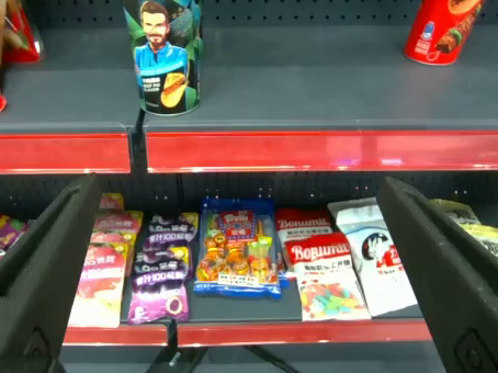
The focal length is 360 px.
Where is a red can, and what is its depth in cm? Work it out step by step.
Position in the image: (445, 20)
Edge pixels: (417, 17), (468, 38)
Size in the image = sqrt((468 - 417)^2 + (38 - 17)^2) = 55 px
Physical size ≈ 6.6 cm
Depth = focal length * physical size / size in the image = 360 * 6.6 / 55 = 43.2 cm
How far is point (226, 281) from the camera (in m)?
0.67
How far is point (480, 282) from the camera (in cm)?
8.3
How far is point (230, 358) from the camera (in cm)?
99.1
